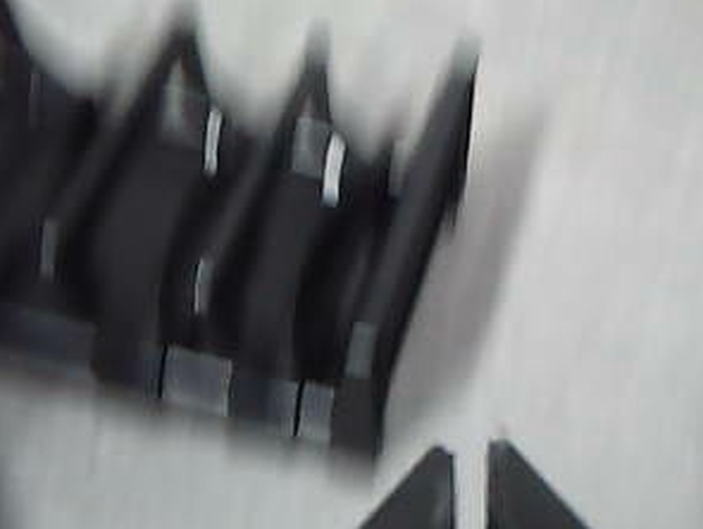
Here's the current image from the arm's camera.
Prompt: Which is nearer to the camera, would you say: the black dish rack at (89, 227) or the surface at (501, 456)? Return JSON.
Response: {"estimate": "surface at (501, 456)"}

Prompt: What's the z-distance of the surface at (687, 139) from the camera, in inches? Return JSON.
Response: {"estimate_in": 17.5}

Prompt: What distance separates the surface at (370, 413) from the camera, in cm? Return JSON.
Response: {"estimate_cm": 32.1}

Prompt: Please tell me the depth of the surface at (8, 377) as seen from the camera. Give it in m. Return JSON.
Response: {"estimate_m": 0.385}

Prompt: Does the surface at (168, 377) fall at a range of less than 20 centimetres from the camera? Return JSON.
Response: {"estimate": false}

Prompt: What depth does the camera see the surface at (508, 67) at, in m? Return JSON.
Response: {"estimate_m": 0.468}

